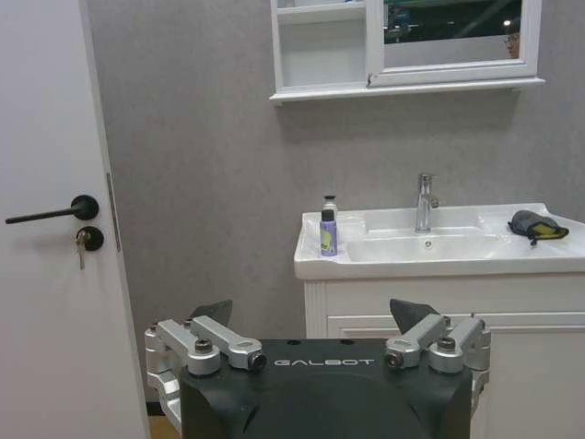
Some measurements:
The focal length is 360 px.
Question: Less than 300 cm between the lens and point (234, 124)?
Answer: Yes

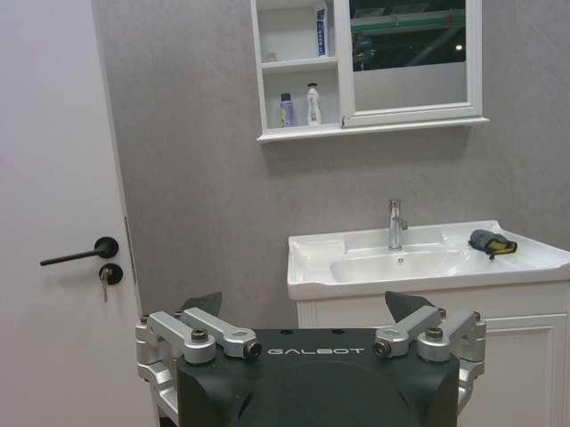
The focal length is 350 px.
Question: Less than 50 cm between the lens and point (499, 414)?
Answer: No

